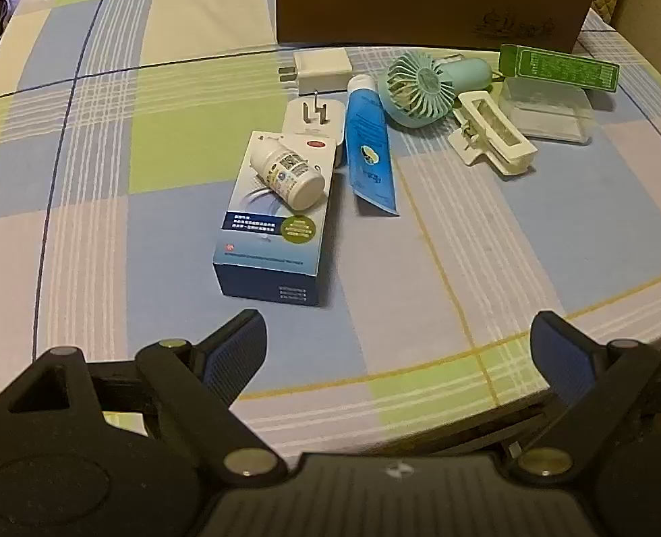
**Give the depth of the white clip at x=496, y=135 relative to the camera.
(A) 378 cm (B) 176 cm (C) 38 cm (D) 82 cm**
C

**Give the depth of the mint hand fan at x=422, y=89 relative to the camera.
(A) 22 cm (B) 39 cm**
B

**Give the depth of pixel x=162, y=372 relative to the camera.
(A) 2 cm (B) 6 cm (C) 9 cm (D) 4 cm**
C

